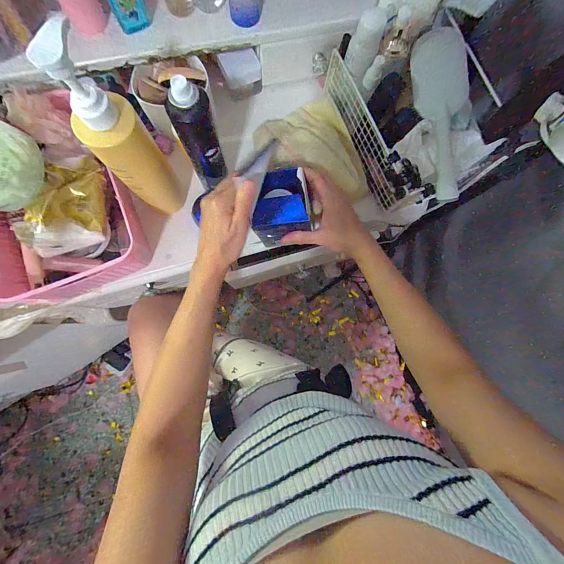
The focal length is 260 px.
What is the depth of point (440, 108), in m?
0.35
